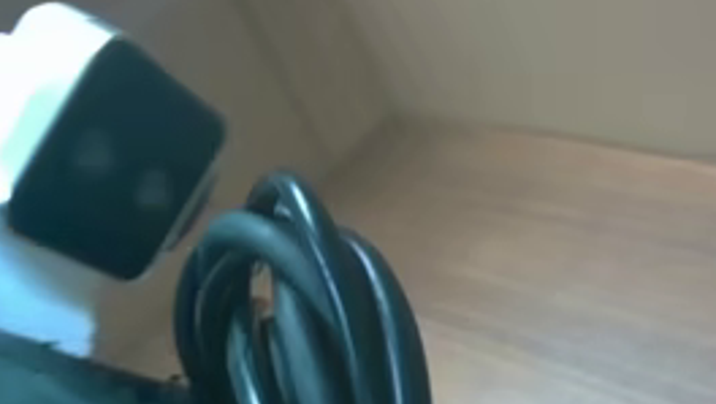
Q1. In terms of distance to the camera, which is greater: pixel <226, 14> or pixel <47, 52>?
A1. pixel <226, 14>

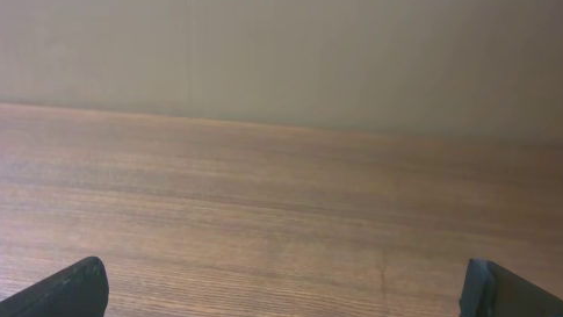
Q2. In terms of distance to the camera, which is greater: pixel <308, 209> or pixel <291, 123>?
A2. pixel <291, 123>

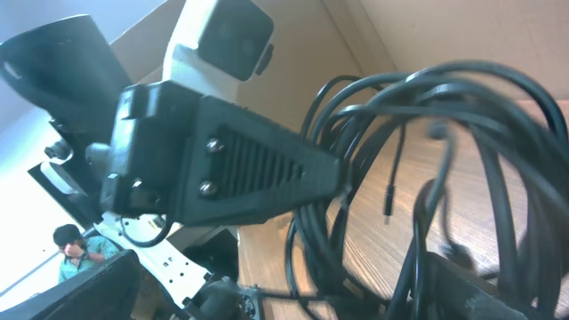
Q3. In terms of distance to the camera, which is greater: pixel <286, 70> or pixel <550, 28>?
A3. pixel <286, 70>

